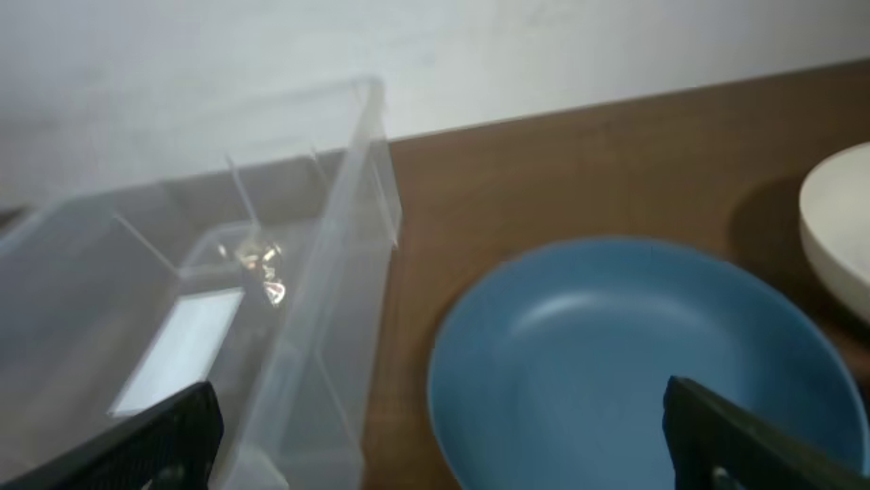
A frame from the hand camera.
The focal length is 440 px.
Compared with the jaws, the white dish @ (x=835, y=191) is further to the right in the image.
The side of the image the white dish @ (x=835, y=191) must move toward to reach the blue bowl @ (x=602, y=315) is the left.
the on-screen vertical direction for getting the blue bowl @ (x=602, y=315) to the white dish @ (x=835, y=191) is up
